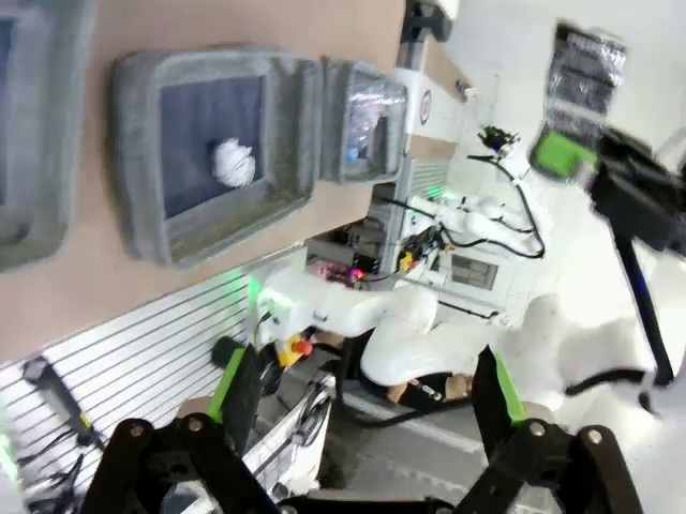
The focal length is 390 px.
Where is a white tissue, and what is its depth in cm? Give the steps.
Position in the image: (234, 163)
Endpoints: (214, 162), (254, 162)
Apparent span = 254 - 214 = 40 px
Real span: about 4.9 cm
Distance = focal length * real span / apparent span = 390 * 4.9 / 40 = 47.8 cm
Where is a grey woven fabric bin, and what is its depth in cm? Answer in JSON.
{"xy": [177, 229], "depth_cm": 43.9}
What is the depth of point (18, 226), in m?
0.235
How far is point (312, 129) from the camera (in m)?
0.494
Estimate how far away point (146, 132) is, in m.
0.286
